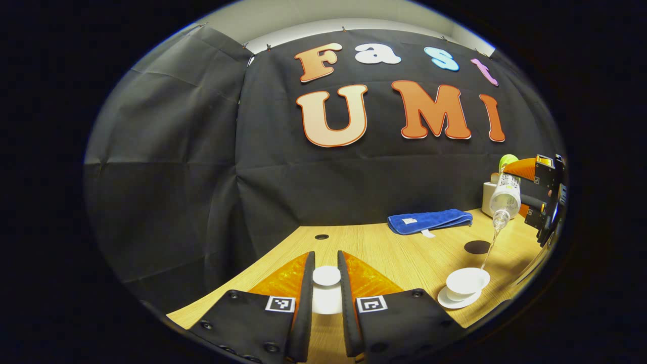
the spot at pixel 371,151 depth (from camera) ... 64.8 centimetres
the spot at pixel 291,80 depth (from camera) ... 67.6 centimetres
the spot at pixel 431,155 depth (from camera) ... 57.2 centimetres
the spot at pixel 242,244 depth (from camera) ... 64.3 centimetres
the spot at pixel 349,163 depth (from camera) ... 68.3 centimetres
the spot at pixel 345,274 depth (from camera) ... 10.2 centimetres
